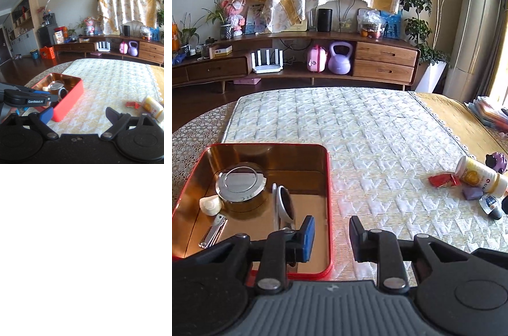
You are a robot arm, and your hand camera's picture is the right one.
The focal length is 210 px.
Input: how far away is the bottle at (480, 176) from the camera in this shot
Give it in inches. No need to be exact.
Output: 13 in
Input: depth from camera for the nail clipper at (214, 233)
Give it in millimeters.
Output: 227 mm
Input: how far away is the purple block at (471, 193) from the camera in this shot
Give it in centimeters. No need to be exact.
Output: 32 cm
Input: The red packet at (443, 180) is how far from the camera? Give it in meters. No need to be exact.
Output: 0.34 m
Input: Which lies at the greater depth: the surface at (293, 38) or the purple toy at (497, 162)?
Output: the surface at (293, 38)
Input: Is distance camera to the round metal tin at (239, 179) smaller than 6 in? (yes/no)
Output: no
